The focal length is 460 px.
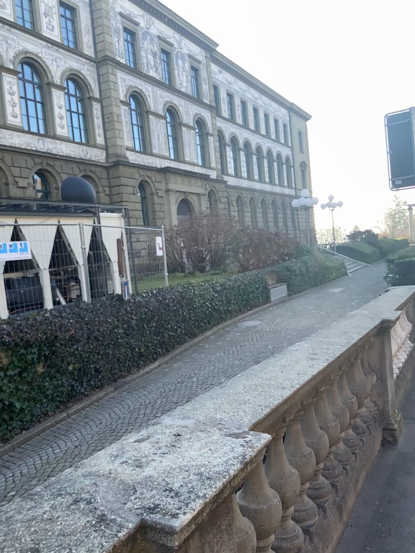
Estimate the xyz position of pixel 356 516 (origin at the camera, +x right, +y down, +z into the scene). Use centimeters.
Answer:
(91, 149, 280)

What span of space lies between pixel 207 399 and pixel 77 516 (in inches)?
30.4

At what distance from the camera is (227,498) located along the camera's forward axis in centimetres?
131

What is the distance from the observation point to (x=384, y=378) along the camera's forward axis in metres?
3.86

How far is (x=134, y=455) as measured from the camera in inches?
48.6

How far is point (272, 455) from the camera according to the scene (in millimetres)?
2045

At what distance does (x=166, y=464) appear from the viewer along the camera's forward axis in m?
1.17

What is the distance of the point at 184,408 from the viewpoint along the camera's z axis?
163 centimetres

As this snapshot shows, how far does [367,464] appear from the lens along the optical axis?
3273mm

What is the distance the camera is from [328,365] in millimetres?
2225

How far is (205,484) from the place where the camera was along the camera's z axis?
108cm

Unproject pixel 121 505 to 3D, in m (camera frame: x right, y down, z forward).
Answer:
(-0.19, 0.51, 1.00)

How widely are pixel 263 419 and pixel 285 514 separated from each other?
0.65 m

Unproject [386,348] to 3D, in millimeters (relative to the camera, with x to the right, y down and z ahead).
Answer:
(1523, 654, 3910)
